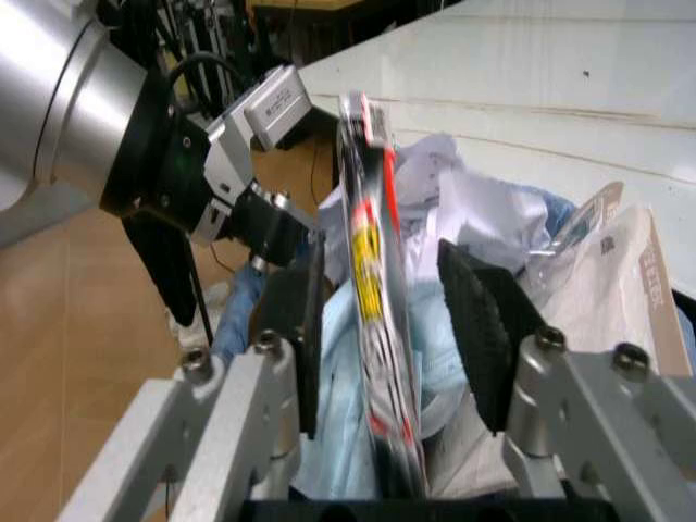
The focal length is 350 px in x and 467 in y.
Which is closer to where the photo was taken from, the point at 227,23 or the point at 39,426?
The point at 39,426.
Which is closer to where the photo was taken from, the point at 78,438 or the point at 450,30?
The point at 450,30.
Which is closer to where the photo was taken from, the point at 109,369 or the point at 682,104?
The point at 682,104.
How much distance lies between the point at 57,429 and the point at 682,104, point to point? A rough figure will do. Don't use digits.
One hundred fifty-nine centimetres.
The point at 78,438 is how far from the point at 450,30? A rough figure will do. Don't use digits.
One hundred thirty-six centimetres.
At what distance from the camera does the point at 57,429 appear? A rough figure will do. Don't use digits.
One hundred thirteen centimetres.
Using depth, how far is the point at 227,23 from the point at 109,369? A rough figure will do. Don't use digits.
One hundred ninety-seven centimetres.
